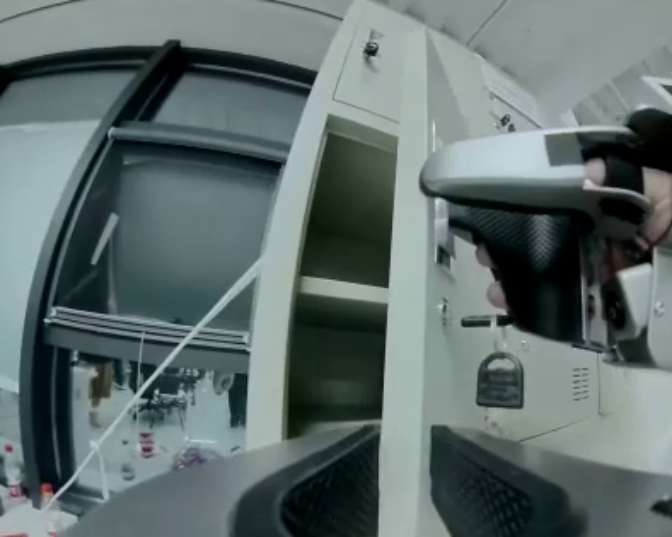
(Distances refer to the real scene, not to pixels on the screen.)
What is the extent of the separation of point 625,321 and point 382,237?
53.3cm

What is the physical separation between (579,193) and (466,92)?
526mm

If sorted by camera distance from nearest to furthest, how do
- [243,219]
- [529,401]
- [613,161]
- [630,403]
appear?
1. [613,161]
2. [529,401]
3. [630,403]
4. [243,219]

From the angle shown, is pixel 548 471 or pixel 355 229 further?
pixel 355 229

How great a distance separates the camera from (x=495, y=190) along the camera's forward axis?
10.3 cm

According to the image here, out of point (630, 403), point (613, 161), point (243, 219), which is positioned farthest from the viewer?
point (243, 219)

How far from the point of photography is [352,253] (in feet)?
1.95

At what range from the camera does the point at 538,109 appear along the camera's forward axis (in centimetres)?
54.9

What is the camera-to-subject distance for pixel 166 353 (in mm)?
800

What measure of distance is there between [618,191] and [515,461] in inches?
4.41

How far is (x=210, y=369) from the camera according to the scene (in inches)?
32.32

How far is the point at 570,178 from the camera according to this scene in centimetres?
7.5

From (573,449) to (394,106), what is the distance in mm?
661

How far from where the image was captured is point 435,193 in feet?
0.42

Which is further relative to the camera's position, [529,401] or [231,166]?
[231,166]

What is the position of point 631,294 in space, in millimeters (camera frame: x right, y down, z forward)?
(115, 6, 60)

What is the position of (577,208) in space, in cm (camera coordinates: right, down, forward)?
(10.5, -3.1, 8.3)

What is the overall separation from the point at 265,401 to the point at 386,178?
1.198 ft

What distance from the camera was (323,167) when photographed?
1.358 ft

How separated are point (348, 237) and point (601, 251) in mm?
523

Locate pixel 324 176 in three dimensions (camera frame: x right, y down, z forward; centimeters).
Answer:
(-2.2, -15.3, 43.2)

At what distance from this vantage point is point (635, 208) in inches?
2.47

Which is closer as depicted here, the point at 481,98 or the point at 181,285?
the point at 481,98
